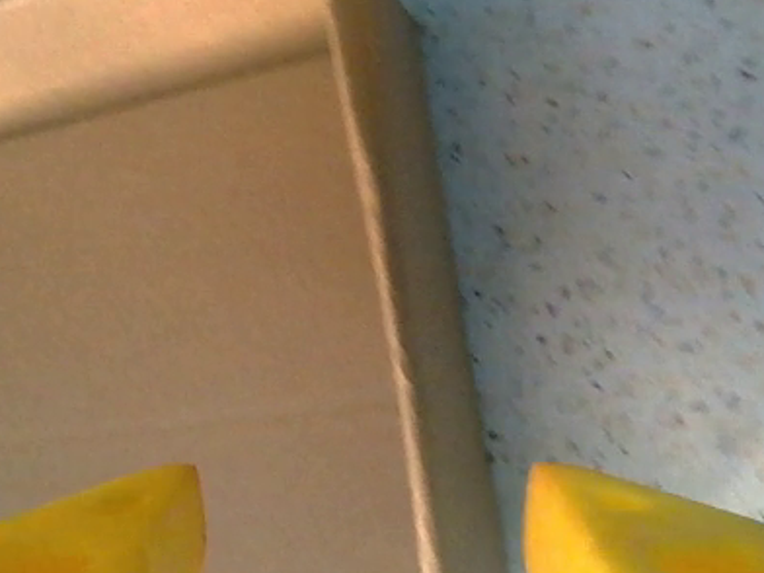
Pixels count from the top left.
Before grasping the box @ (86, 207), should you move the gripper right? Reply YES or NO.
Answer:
NO
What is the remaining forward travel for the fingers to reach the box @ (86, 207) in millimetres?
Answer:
124
